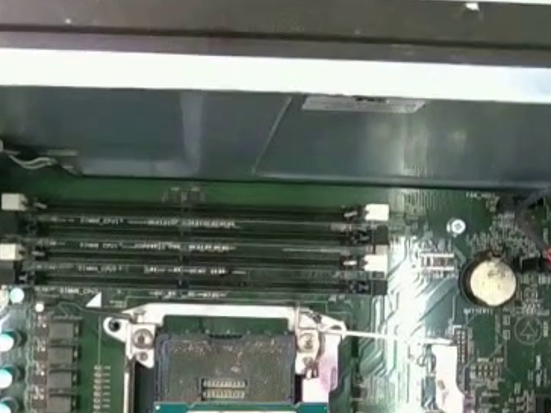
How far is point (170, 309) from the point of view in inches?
9.81

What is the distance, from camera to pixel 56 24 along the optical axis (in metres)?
0.108

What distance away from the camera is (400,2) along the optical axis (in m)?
0.116

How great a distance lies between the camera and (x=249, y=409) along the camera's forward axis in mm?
157

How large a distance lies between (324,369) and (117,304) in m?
0.091

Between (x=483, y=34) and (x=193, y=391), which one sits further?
(x=193, y=391)

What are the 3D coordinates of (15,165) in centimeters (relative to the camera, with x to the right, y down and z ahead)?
(-10.5, -1.7, 23.6)

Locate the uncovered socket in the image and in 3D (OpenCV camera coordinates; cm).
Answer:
(215, 368), at (-2.5, 6.8, 24.7)

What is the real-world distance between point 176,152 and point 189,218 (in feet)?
0.160

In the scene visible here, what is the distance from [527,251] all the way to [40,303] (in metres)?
0.213

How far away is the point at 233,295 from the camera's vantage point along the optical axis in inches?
9.98

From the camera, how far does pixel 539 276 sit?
0.900 ft

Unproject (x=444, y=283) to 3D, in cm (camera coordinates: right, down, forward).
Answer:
(7.3, 3.4, 26.8)

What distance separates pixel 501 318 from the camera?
0.886ft

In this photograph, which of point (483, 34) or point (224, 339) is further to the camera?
point (224, 339)

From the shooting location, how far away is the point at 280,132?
0.187m

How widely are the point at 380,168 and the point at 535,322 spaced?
0.102m

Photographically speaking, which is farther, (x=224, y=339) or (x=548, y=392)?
(x=548, y=392)
